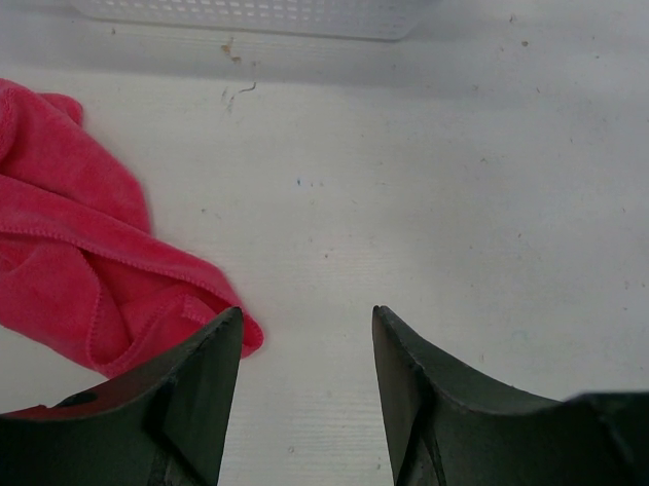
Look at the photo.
Can you measure pixel column 159, row 232 to pixel column 442, row 471, in cm? Answer in a sentence.
Answer: The segment joining pixel column 159, row 232 and pixel column 442, row 471 has a length of 28.4 centimetres.
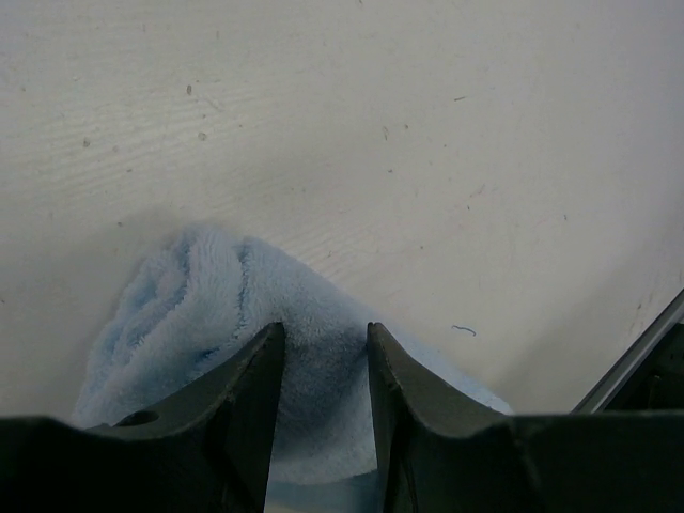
Can you measure pixel column 538, row 189 to pixel column 30, row 51, in cm? Answer in a sentence.
Answer: The segment joining pixel column 538, row 189 and pixel column 30, row 51 has a length of 29.5 centimetres.
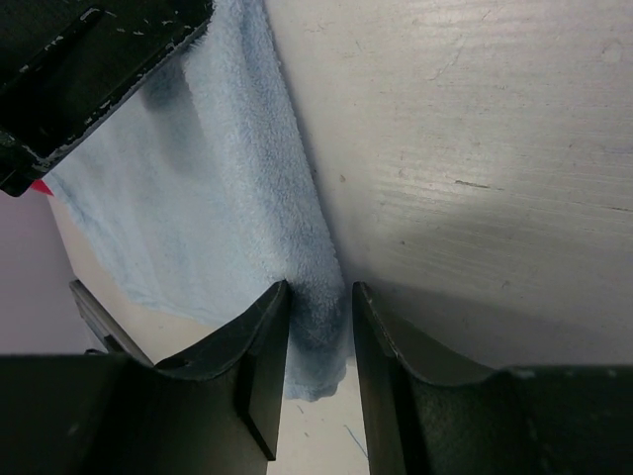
Can you measure pixel column 560, row 82 to pixel column 530, row 223, in cm? Answer in a sentence.
Answer: The segment joining pixel column 560, row 82 and pixel column 530, row 223 has a length of 3.3 centimetres.
